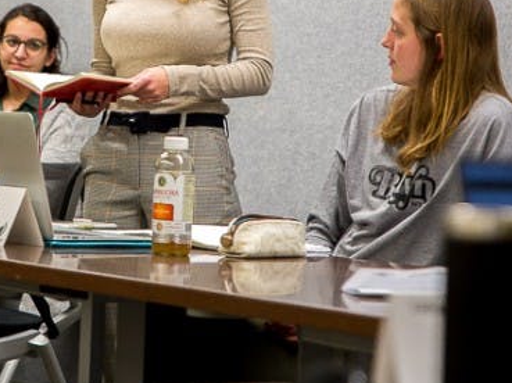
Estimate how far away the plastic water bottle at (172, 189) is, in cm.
285.4
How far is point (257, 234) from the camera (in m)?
2.854
